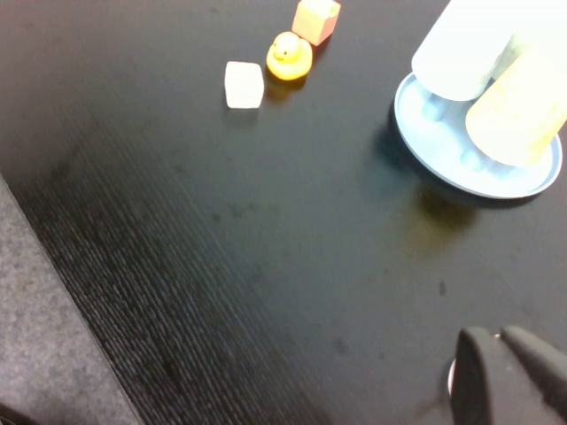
### I need the width of the yellow rubber duck. Use inches.
2.0 inches

### I'm trying to figure out if the yellow cup near (x=515, y=119) or the yellow rubber duck is closer to the camera. Which?
the yellow cup

### What's the grasp width for the white cube near (x=243, y=75)? Use inches.
1.6 inches

### Distance between the orange cube near (x=315, y=18) and the yellow cup near (x=515, y=119) please
Use inches.
9.8 inches

### Tell me the distance from the viewpoint to the white cube near (x=243, y=75). Use inches.
22.0 inches

